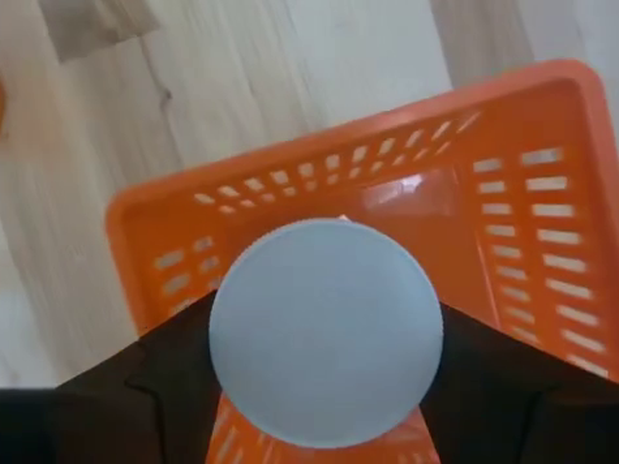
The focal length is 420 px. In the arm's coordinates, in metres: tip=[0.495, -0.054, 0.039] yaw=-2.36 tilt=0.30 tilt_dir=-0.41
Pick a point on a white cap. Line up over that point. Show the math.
White cap: pixel (326, 330)
Spot straight below the gripper: (314, 303)
Gap right in the picture ≈ 0.002 m
Gap up in the picture ≈ 0.002 m
Picture right, in the arm's axes = (cos(yaw), sin(yaw)) = (cos(-2.36), sin(-2.36)) = (-0.710, -0.704)
Picture up, in the arm's axes = (-sin(yaw), cos(yaw)) = (0.704, -0.710)
Move = gap right × picture right + gap up × picture up = 0.002 × (-0.710, -0.704) + 0.002 × (0.704, -0.710) = (0.000, -0.003) m
Target = tip + move = (0.495, -0.054) + (0.000, -0.003) = (0.495, -0.057) m
Distance to move = √(0.000² + (-0.003)²) = 0.003 m
Lined up to begin with (within 0.02 m)? 0.003 < 0.02, so yes
